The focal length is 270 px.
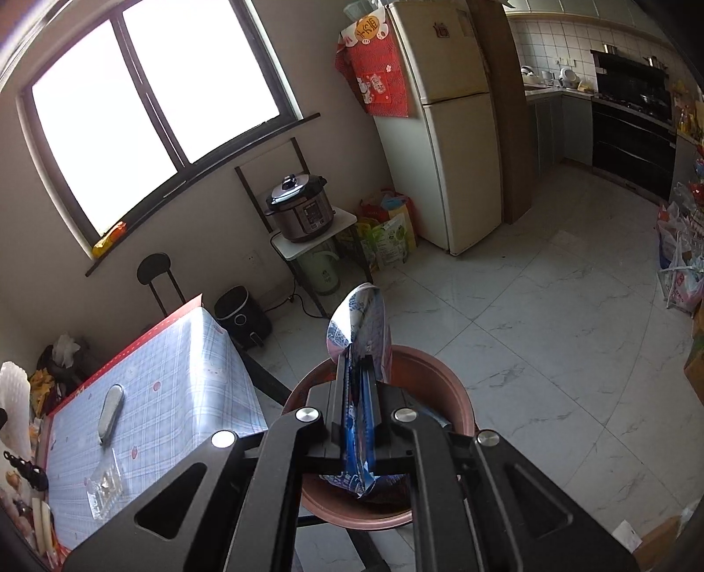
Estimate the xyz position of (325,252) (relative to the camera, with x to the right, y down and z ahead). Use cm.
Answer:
(-13.7, -21.9, 145.5)

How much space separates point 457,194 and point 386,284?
0.62 m

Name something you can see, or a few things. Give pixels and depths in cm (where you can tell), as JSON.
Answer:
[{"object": "clear plastic wrapper", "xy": [106, 489]}, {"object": "brown bin", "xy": [458, 396], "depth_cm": 29.9}, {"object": "flattened blue-and-white can", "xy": [359, 339], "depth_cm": 12.0}]

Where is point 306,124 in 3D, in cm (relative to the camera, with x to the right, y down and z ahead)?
(-24.1, -91.5, 125.7)

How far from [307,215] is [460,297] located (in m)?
0.82

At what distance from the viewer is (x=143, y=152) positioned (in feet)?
3.24

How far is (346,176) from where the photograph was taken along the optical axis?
1.53m

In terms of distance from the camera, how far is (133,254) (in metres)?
1.09

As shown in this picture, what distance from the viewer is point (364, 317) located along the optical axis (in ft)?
0.41

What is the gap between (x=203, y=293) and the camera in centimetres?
143.1

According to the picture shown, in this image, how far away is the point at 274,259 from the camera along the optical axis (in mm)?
1589

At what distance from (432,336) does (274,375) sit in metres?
0.79

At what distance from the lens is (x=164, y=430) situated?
0.35 meters

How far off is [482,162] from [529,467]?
1481 millimetres

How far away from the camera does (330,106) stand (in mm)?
1255

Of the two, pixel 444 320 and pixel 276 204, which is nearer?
pixel 276 204

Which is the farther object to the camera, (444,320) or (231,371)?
(444,320)
